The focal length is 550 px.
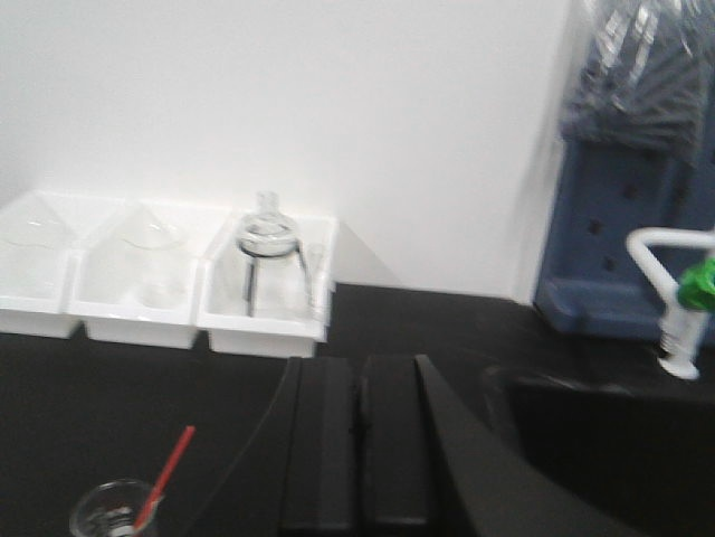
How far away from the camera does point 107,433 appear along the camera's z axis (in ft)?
1.90

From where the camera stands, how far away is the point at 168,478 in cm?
53.2

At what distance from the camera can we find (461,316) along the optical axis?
0.84 metres

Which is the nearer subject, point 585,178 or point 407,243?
point 585,178

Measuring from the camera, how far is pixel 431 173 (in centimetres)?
82.0

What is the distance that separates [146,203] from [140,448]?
41.6 cm

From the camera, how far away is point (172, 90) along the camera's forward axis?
30.94 inches

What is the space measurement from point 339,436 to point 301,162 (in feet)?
2.48

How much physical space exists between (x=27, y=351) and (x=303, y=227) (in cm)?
39.1

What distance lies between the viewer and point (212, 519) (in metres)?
0.07

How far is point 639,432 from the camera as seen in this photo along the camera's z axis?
2.304ft

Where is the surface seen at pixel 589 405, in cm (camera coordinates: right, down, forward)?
(28.2, 18.7, 67.4)

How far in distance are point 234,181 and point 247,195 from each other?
0.03 metres

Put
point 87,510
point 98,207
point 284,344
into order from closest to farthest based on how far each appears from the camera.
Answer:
1. point 87,510
2. point 284,344
3. point 98,207

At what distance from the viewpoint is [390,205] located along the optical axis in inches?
33.24

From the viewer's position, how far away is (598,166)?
2.517 ft

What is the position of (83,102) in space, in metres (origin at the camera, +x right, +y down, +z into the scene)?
(-0.390, -0.212, 0.799)

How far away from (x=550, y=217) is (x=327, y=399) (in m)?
0.79

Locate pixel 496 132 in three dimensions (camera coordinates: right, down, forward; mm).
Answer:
(200, -168, 790)

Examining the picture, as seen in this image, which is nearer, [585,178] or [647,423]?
[647,423]

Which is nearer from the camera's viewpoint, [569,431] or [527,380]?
[569,431]

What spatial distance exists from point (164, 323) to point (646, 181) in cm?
66.9

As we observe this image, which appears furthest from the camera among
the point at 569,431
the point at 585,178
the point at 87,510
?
the point at 585,178
